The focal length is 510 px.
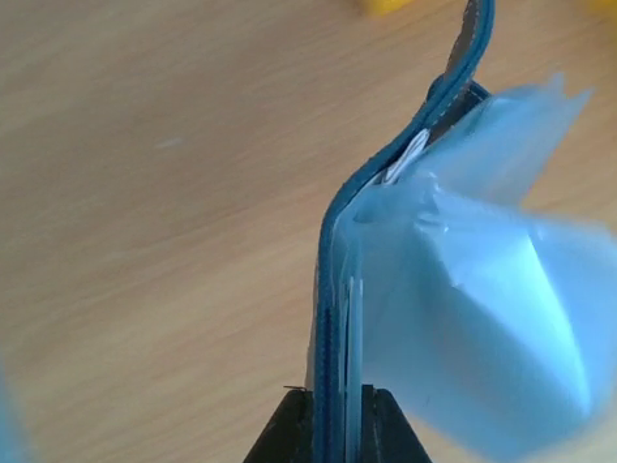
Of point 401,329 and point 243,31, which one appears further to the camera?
point 243,31

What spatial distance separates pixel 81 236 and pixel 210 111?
136mm

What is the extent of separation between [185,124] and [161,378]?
0.19m

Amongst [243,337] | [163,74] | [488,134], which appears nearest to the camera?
[488,134]

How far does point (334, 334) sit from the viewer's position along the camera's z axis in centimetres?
8.0

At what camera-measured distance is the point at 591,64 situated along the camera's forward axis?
323 millimetres

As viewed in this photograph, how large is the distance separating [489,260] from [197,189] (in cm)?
30.6

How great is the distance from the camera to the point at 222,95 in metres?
0.38

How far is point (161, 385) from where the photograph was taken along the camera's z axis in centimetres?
36.9

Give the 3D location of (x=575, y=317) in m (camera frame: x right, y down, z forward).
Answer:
(0.055, 0.018, 0.101)

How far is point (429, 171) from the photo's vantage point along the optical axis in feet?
0.31

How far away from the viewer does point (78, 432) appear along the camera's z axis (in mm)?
380

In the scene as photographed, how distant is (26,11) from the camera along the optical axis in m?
0.42

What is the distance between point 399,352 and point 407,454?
0.05 metres

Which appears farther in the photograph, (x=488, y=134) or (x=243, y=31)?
(x=243, y=31)

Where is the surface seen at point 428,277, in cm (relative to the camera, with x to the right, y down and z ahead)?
(2.3, 0.9, 9.5)

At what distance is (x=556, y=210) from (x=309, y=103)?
0.595 ft

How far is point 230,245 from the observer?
1.204 feet

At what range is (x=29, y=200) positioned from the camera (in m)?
0.41

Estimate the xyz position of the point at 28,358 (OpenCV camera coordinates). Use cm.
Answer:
(-21.2, 9.6, 39.5)

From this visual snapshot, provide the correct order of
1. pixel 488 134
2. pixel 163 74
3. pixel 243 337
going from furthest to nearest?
pixel 163 74 > pixel 243 337 > pixel 488 134

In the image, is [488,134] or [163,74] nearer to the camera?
[488,134]

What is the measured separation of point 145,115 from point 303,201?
5.51 inches
